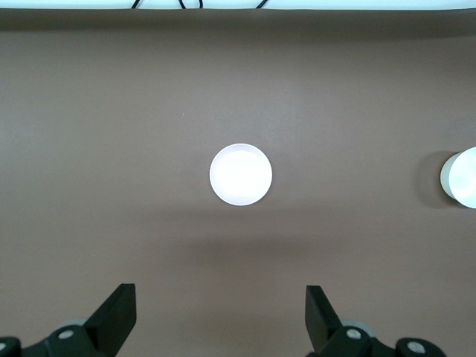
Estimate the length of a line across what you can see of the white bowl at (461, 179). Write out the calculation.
Actual size ≈ 9.3 cm
Edges: (457, 153), (457, 201)
Size in pixels = 201 - 153 = 48 px
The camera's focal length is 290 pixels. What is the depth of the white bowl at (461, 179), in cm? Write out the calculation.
Distance from the camera = focal length * actual size / size in pixels = 290 * 9.3 / 48 = 56.2 cm
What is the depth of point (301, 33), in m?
0.565
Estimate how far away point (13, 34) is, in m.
0.579
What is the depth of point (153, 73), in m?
0.581
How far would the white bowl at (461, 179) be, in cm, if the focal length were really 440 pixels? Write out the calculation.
Distance from the camera = focal length * actual size / size in pixels = 440 * 9.3 / 48 = 85.3 cm
